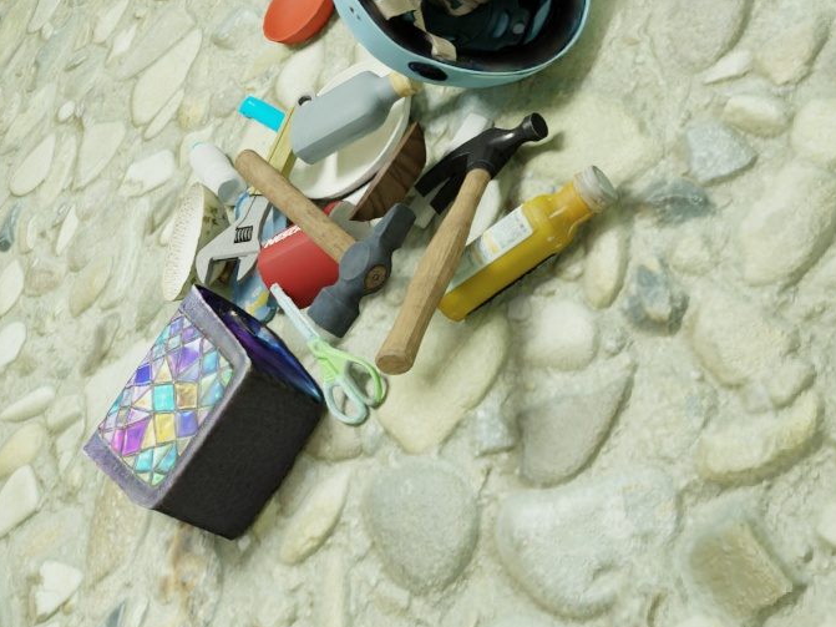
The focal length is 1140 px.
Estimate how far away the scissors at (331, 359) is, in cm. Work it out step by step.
Edges: (270, 290), (387, 390)
Physical size across the view ≈ 15.1 cm
Apparent size = √((387 − 270)² + (390 − 290)²) = 154 px
Distance from the camera = focal length × physical size / apparent size = 1140 × 15.1 / 154 = 111.8 cm
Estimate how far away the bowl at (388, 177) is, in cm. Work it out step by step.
Edges: (420, 125), (351, 221)
Physical size across the view ≈ 11.7 cm
Apparent size = √((420 − 351)² + (221 − 125)²) = 118 px
Distance from the camera = focal length × physical size / apparent size = 1140 × 11.7 / 118 = 113.0 cm
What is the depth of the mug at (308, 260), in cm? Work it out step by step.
Edges: (265, 285), (353, 204)
Physical size across the view ≈ 12.5 cm
Apparent size = √((353 − 265)² + (285 − 204)²) = 120 px
Distance from the camera = focal length × physical size / apparent size = 1140 × 12.5 / 120 = 118.8 cm
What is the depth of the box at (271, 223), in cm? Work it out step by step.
Edges: (261, 196), (257, 319)
Physical size across the view ≈ 14.1 cm
Apparent size = √((261 − 257)² + (319 − 196)²) = 123 px
Distance from the camera = focal length × physical size / apparent size = 1140 × 14.1 / 123 = 130.7 cm
